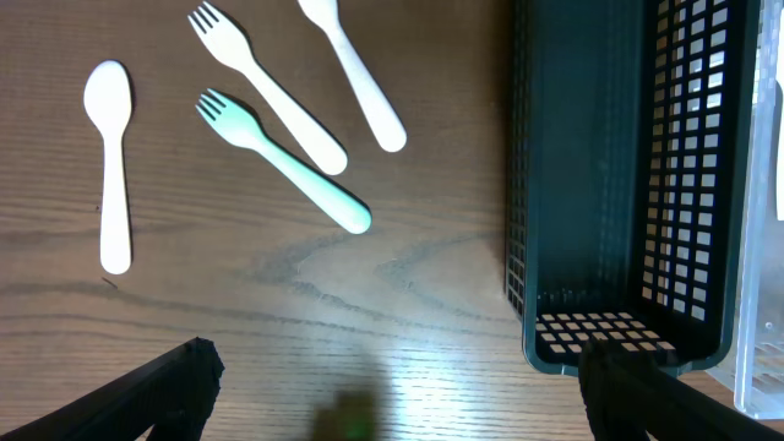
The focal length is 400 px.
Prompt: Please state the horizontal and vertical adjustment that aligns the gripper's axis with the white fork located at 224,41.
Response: You'd go 12.5 cm to the left and 6.3 cm up.

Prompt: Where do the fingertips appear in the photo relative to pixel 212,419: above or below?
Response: The fingertips appear above pixel 212,419 in the photo.

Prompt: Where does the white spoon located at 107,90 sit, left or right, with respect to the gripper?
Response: left

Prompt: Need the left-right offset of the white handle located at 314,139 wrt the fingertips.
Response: Looks like 6.1 cm to the left.

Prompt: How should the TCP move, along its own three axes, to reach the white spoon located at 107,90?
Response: In the end effector's own frame, reaching the white spoon located at 107,90 takes a move of 21.4 cm to the left, 3.1 cm up and 23.5 cm forward.

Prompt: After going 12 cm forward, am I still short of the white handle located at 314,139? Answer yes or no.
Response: yes

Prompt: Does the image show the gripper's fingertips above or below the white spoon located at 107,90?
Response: The gripper's fingertips appear below the white spoon located at 107,90 in the image.

